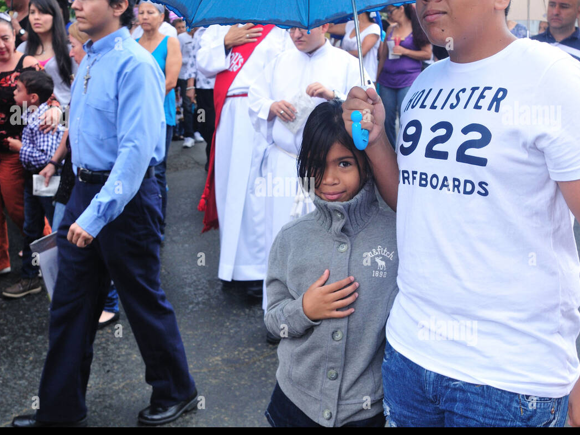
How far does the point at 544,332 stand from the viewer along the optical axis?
5.24ft

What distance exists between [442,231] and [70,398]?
2.24 m

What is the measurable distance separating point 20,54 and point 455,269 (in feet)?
15.0

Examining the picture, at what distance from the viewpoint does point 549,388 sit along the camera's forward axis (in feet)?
5.25

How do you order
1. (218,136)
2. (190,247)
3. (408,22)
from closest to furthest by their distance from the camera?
(218,136) → (190,247) → (408,22)

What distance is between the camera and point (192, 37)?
9368 mm

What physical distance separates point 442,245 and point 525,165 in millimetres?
270

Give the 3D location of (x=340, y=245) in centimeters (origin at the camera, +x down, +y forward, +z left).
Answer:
(8, 203, -15)

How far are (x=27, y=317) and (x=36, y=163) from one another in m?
1.09

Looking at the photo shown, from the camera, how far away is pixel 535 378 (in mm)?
1584

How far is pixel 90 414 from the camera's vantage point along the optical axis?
3.49 metres

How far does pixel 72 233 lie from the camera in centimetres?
292

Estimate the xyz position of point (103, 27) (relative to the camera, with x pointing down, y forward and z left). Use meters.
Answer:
(-0.89, 3.21, 0.88)

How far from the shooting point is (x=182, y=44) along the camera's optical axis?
9515mm

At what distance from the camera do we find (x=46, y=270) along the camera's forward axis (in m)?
3.22

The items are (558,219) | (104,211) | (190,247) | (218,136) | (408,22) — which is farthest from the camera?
(408,22)

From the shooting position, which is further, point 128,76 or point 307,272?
point 128,76

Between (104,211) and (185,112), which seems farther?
(185,112)

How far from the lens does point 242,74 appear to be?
4703 millimetres

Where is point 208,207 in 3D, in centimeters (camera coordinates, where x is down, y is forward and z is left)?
(-7, 514, 61)

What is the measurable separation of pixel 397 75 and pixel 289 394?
638 centimetres

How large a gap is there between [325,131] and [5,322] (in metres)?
3.40

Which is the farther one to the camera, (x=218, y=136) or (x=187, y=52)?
(x=187, y=52)
